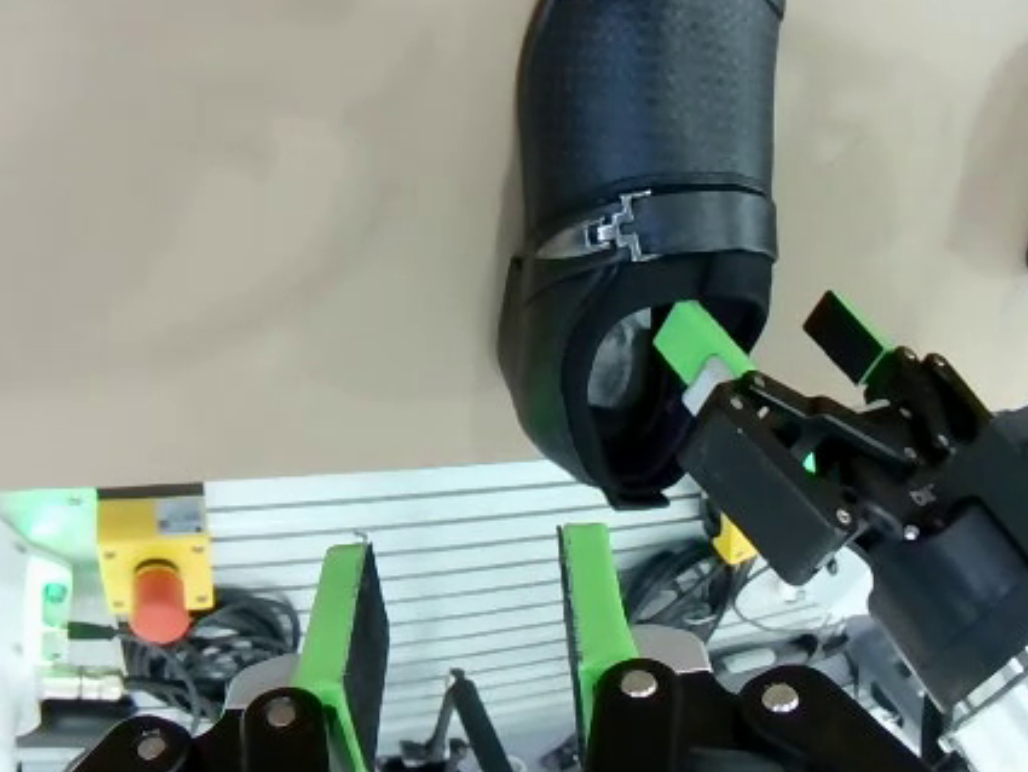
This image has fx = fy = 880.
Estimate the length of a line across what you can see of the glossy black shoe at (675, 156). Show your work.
Physical size ≈ 9.8 cm
Edges: (516, 144), (771, 164)
Apparent size = √((771 − 516)² + (164 − 144)²) = 256 px
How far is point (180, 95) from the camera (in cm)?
29.6
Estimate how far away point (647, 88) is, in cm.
29.4
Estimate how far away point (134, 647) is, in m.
0.619
